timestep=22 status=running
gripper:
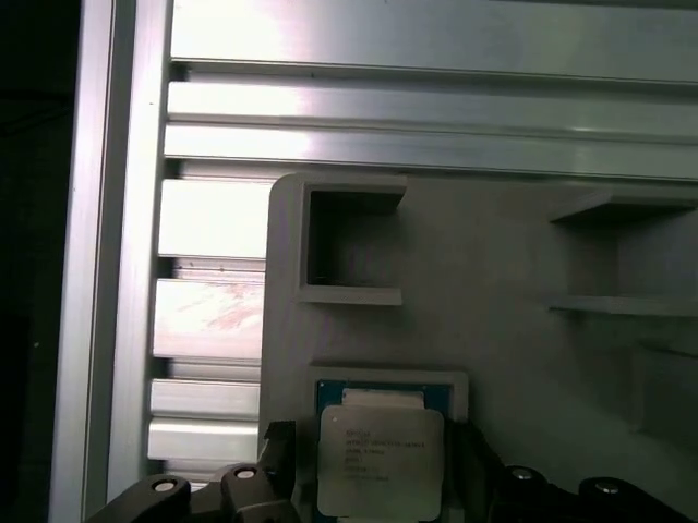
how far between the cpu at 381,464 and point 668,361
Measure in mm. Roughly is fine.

106

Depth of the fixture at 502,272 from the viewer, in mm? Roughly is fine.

165

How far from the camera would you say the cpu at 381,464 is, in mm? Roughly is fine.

147

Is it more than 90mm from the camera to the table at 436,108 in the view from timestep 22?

Yes

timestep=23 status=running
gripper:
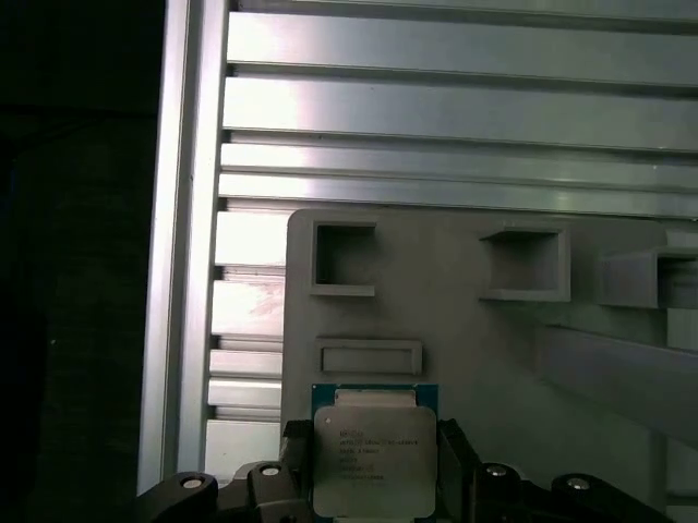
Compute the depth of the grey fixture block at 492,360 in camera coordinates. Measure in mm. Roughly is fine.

243

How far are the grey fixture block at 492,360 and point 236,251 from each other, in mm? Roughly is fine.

159

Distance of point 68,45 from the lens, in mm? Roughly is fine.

1085

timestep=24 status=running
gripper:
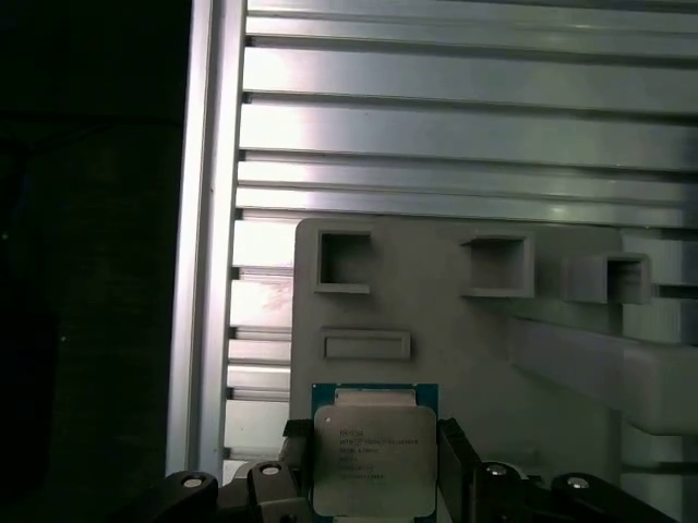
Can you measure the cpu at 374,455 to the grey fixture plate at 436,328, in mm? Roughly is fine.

147

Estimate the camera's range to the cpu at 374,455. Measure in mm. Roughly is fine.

147

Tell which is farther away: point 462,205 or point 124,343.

point 124,343

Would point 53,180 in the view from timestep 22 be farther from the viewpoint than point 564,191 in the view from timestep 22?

Yes

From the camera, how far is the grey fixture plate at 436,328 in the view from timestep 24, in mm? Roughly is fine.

283

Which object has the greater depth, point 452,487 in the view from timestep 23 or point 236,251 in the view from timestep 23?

point 236,251 in the view from timestep 23

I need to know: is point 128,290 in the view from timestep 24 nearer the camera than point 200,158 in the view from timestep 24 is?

No

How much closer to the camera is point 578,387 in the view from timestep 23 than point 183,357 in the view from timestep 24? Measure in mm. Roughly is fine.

84

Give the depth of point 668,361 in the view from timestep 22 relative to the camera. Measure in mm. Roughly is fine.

149

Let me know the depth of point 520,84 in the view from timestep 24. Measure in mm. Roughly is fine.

296

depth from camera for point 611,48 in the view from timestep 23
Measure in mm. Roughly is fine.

257

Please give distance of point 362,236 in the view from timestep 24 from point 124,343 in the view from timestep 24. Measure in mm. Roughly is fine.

1034

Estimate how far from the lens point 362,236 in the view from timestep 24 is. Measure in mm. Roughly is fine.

284

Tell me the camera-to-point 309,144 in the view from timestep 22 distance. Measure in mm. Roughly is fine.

174

